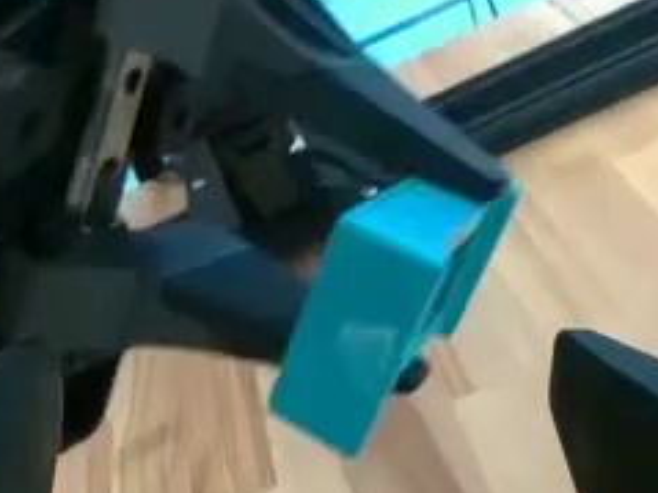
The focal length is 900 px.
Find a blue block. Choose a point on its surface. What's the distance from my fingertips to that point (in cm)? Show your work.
Where the fingertips would meet: pixel (326, 363), depth ≈ 10.9 cm
Blue block: pixel (417, 240), depth ≈ 12.5 cm
Forward = object depth - fingertip depth = 12.5 - 10.9 = 1.6 cm
Right of the fingertips ≈ 1.4 cm
Down from the fingertips ≈ -1.4 cm
Straight-line distance = sqrt(forward^2 + right^2 + down^2) = sqrt(1.6^2 + 1.4^2 + (-1.4)^2) = 2.5 cm
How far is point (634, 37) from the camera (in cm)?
55.7
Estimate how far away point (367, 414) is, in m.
0.131
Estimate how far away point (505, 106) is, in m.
0.576
